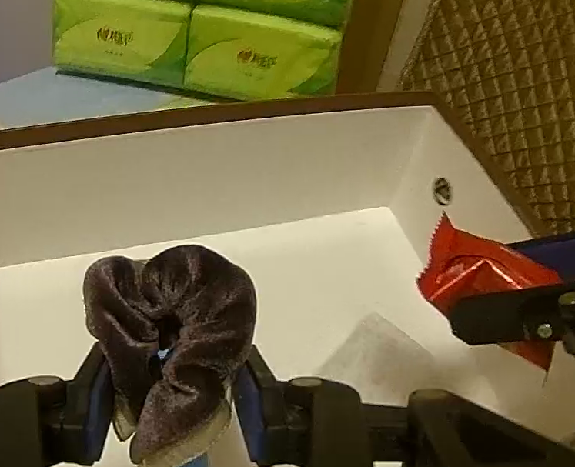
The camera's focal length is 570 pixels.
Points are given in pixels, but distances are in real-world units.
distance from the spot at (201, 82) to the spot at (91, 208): 196 millimeters.
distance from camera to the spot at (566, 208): 788 millimeters.
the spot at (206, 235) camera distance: 402 millimeters.
